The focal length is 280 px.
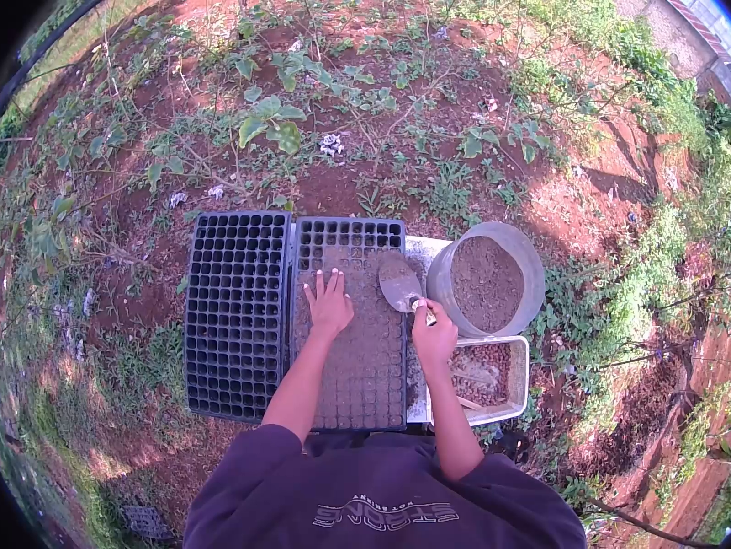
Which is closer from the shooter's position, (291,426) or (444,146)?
(291,426)

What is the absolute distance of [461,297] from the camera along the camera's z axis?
1.995 ft

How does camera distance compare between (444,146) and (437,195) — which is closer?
(437,195)

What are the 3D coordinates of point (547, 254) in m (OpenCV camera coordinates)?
(1.226, -0.140, 1.610)

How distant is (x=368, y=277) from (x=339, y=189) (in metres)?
0.932

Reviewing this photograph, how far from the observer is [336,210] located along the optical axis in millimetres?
1457

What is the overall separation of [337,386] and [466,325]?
327mm

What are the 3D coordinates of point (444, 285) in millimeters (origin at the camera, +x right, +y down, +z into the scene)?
(164, 23, 570)

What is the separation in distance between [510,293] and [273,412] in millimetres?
583

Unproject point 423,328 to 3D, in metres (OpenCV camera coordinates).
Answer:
(0.100, 0.095, 0.474)

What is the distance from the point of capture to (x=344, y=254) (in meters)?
0.682

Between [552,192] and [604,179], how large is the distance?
1028mm

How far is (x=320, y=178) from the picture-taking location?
1.525m

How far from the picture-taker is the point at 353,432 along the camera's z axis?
58.7 centimetres

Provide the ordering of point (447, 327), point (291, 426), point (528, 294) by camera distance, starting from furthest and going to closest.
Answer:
point (528, 294), point (447, 327), point (291, 426)

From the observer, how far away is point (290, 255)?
68.9 centimetres

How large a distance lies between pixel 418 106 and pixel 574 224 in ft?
5.818

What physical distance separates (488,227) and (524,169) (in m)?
1.551

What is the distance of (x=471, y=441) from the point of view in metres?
0.376

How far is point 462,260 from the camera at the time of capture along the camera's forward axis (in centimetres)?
62.6

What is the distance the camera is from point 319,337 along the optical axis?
0.490 meters

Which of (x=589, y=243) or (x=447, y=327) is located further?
(x=589, y=243)

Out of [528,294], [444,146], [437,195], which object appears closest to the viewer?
[528,294]
